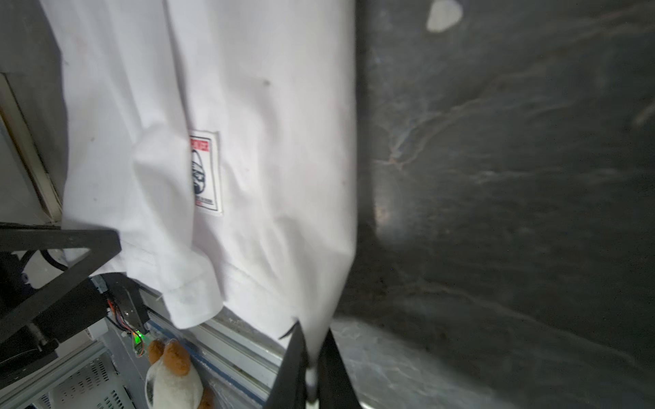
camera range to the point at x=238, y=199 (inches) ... 4.0
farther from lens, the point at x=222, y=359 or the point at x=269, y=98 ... point at x=222, y=359
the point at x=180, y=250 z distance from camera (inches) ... 4.3
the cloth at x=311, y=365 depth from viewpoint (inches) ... 3.0
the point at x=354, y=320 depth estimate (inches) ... 4.2
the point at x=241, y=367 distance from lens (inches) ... 7.3
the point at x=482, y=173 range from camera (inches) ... 2.5
